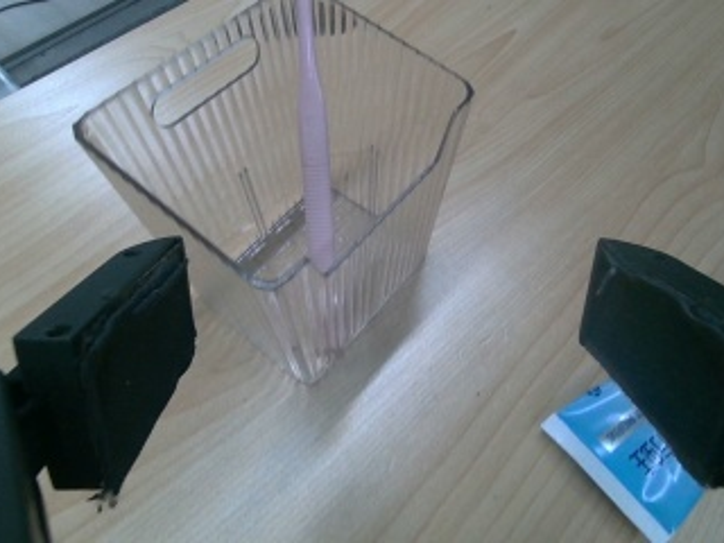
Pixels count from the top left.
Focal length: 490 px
- Can you tell how far the pink toothbrush is from the camera? Give it in cm.
- 19.7 cm
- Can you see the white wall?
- no
- Find the bin and give the pixel.
- <274, 227>
- Tell me the distance between the camera and pixel <668, 229>. Give it in cm.
- 27.3 cm
